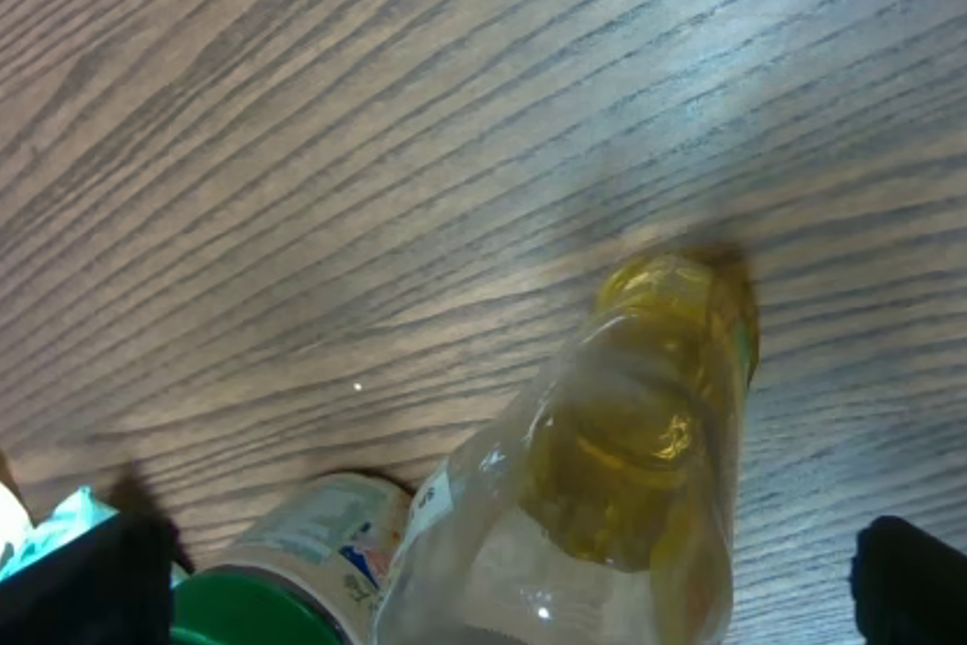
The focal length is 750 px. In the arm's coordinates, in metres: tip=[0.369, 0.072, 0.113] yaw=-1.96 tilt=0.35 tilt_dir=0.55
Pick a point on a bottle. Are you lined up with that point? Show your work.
Bottle: pixel (563, 558)
Going straight down, the gripper lands at: (530, 550)
Gap right in the picture ≈ 0.007 m
Gap up in the picture ≈ 0.007 m
Picture right, in the arm's axes = (cos(yaw), sin(yaw)) = (cos(-1.96), sin(-1.96)) = (-0.379, -0.925)
Picture up, in the arm's axes = (-sin(yaw), cos(yaw)) = (0.925, -0.379)
Move = gap right × picture right + gap up × picture up = 0.007 × (-0.379, -0.925) + 0.007 × (0.925, -0.379) = (0.004, -0.009) m
Goal = tip + move = (0.369, 0.072) + (0.004, -0.009) = (0.373, 0.063) m
Distance to move = √(0.004² + (-0.009)²) = 0.010 m
Lined up (within 0.02 m)? 0.010 < 0.02, so yes
